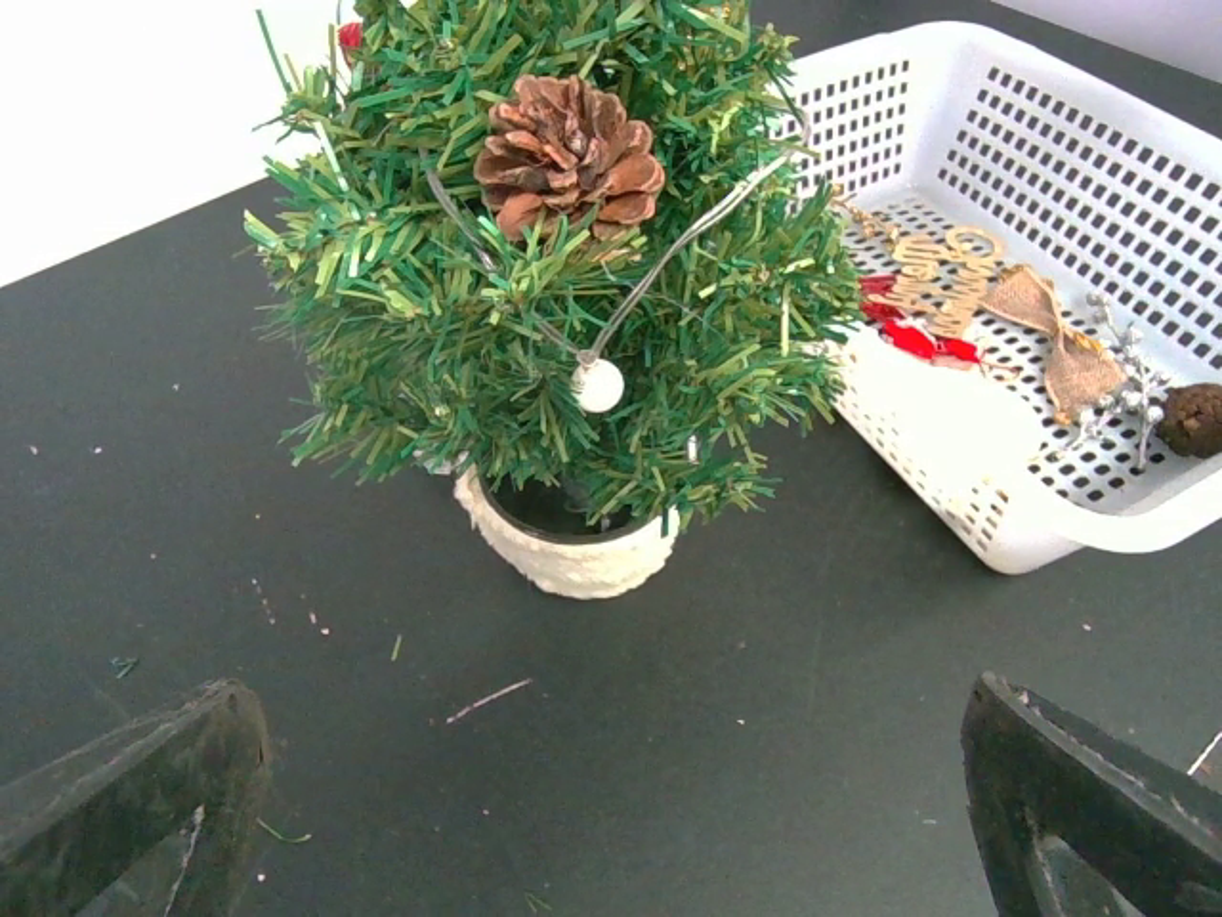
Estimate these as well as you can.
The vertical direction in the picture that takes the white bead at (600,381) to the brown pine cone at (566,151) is up.
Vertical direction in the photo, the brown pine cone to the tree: down.
